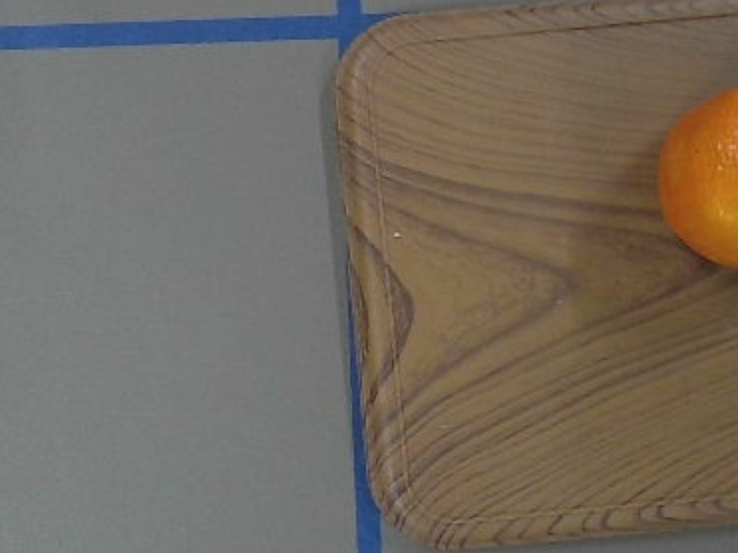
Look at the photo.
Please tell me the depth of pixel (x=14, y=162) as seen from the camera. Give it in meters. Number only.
0.373
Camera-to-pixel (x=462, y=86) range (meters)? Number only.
0.378
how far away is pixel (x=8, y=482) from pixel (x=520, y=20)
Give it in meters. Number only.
0.282
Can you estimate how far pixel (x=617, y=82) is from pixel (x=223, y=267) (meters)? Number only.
0.177
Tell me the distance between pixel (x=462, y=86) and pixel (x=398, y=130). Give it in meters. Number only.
0.031
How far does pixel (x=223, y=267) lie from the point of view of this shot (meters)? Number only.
0.380
